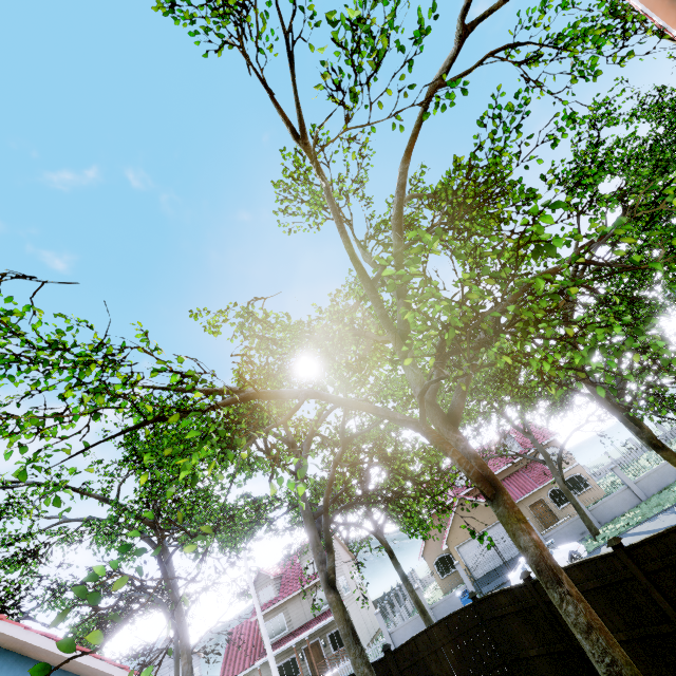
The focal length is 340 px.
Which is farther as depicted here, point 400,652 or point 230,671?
point 230,671

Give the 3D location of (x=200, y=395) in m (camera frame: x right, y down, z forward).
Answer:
(-1.60, 0.67, 3.93)

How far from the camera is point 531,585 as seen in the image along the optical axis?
30.8 ft

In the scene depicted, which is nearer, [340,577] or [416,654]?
[416,654]

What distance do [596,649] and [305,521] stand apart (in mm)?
9331

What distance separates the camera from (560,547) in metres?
19.5

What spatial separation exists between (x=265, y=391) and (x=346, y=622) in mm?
9438

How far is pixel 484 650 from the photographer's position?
1040cm

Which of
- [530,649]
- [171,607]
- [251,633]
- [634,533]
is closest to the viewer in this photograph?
[171,607]

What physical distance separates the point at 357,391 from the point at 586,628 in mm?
6614

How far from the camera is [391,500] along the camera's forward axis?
42.3 feet

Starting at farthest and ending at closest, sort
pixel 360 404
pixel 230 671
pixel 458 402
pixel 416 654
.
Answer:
1. pixel 230 671
2. pixel 416 654
3. pixel 458 402
4. pixel 360 404

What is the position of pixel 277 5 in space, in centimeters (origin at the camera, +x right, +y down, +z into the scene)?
(-91, -497, 506)

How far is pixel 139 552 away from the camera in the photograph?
311cm

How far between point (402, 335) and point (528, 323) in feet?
14.6

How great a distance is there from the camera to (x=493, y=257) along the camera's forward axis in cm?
739

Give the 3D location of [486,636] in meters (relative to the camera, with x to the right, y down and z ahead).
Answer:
(4.62, 9.29, 10.52)

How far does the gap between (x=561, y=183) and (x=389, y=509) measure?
1151 centimetres

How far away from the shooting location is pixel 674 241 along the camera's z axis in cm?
346

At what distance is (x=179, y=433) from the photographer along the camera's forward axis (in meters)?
11.4

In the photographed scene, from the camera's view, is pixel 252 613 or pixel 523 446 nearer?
pixel 252 613

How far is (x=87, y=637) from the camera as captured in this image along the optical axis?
2.46 meters

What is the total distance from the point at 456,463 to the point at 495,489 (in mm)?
836
